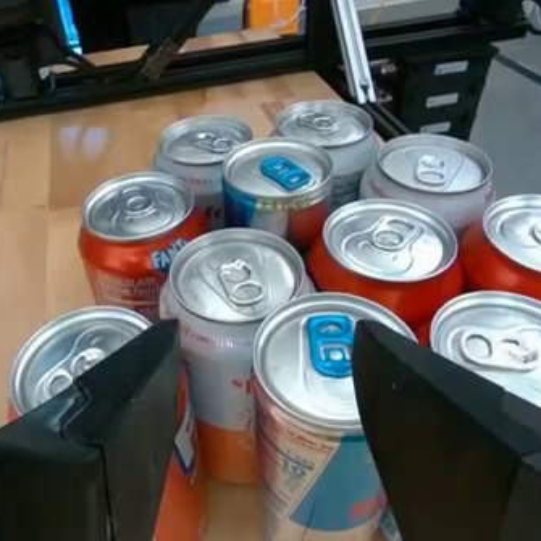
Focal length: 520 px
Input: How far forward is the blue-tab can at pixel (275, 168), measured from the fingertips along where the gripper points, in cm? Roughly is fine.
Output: 15 centimeters
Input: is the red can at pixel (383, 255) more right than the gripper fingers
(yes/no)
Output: yes
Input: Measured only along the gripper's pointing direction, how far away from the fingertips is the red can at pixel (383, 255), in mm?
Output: 108 millimeters
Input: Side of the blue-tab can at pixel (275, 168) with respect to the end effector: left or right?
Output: right
